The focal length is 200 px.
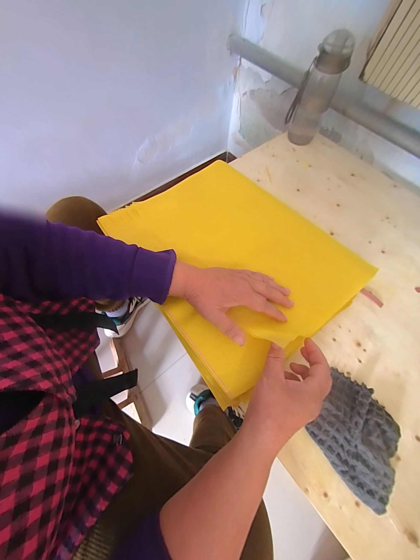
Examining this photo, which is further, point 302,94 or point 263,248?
point 302,94

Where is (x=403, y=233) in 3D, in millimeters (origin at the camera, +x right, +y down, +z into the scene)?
(429, -104, 445)

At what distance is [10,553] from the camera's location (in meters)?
0.133

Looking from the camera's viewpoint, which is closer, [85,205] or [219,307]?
[219,307]

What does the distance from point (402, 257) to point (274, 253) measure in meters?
0.302

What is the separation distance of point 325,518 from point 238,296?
300 mm

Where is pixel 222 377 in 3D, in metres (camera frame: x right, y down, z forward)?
(0.016, 0.127, 0.260)

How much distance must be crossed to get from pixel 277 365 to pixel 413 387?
10.46 inches

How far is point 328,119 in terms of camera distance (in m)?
0.597

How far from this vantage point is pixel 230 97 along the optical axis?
0.814 m

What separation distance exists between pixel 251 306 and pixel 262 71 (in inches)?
33.07

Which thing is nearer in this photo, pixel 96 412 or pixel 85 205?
pixel 96 412

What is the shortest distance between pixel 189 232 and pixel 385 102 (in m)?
0.618

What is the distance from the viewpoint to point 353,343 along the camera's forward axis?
341 mm

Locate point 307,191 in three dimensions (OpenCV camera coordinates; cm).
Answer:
(23.7, -21.5, 48.9)

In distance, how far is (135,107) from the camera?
23.78 inches

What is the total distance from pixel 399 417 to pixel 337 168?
551mm

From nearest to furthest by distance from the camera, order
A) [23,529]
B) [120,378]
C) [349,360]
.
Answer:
[23,529], [349,360], [120,378]

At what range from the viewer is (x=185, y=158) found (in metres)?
0.854

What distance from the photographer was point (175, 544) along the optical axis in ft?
0.565

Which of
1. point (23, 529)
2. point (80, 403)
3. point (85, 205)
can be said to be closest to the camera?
point (23, 529)

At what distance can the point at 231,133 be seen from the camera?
0.931 metres

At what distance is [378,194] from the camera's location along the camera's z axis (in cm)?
48.9
